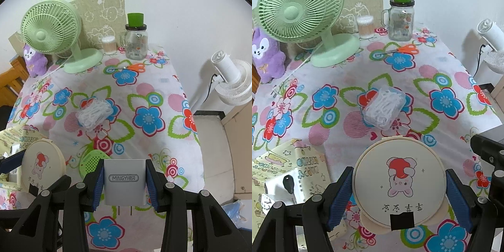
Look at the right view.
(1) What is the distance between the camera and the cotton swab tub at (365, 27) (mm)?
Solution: 399
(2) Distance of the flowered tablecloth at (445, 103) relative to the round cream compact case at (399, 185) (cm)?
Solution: 25.5
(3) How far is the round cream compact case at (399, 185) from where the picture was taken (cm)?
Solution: 10.2
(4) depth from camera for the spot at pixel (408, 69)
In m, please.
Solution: 0.352
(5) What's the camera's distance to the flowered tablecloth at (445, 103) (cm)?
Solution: 29.7
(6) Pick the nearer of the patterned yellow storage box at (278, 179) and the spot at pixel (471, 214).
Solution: spot at pixel (471, 214)
